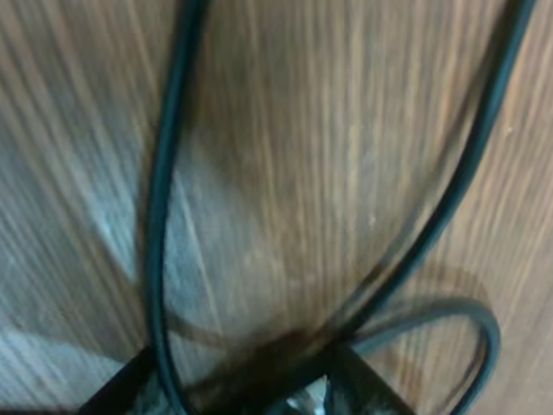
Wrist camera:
what is distance of pixel <242, 358> to the camera
Options: 23cm | 48cm | 11cm | 103cm
11cm
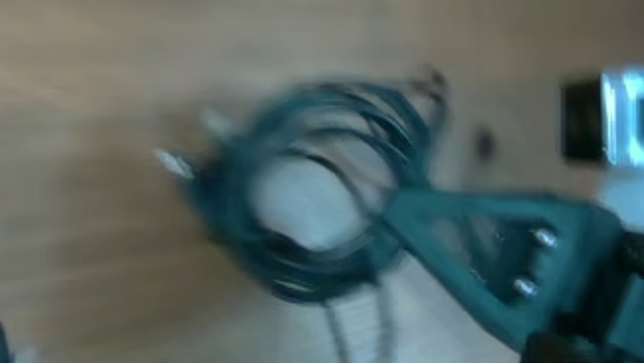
what is distance of pixel <296, 8> to the camera
Options: 23cm | 66cm | 39cm
39cm
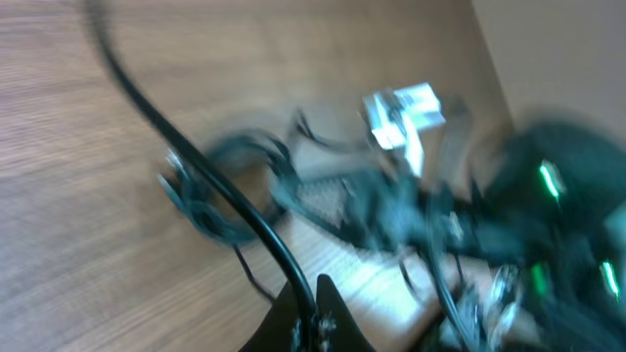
what is distance of pixel <366, 90> to the camera
Options: 83cm | 44cm | 23cm
44cm
